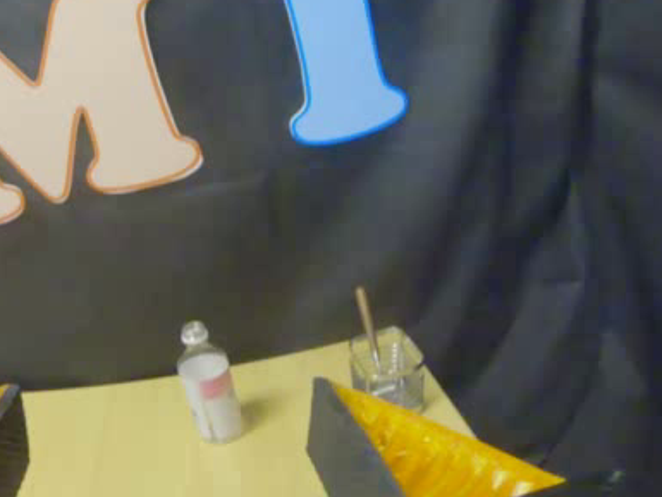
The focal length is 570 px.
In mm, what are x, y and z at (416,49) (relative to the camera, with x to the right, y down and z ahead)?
(132, -300, 714)

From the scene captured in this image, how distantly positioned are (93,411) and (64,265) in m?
0.261

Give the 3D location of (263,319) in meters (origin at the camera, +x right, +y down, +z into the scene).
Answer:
(-0.098, 0.123, 0.841)

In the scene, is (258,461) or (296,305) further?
(296,305)

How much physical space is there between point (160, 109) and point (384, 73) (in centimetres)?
30.7

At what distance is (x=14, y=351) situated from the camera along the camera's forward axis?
767 mm

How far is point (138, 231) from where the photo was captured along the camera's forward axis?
2.375 ft

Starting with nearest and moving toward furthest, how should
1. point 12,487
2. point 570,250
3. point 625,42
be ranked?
point 12,487, point 625,42, point 570,250

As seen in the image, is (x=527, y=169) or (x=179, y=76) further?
(x=527, y=169)

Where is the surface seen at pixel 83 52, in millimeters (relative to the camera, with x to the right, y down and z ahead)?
(-300, -277, 594)

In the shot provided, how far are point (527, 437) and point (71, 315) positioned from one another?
996 millimetres

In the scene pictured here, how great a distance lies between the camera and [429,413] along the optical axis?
0.704 meters

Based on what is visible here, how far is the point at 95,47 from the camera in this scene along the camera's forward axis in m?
0.595

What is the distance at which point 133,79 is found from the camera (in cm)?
62.8

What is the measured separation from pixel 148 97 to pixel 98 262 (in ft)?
0.910

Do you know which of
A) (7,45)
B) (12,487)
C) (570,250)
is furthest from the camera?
(570,250)

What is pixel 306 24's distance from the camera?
655 millimetres

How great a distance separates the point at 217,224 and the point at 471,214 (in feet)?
1.283

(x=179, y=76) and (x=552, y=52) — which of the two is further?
(x=552, y=52)

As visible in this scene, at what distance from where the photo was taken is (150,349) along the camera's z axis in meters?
0.818

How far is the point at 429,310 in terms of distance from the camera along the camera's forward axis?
2.992 ft

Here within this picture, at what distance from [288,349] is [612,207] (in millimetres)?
604

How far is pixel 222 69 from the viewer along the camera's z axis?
65.9cm
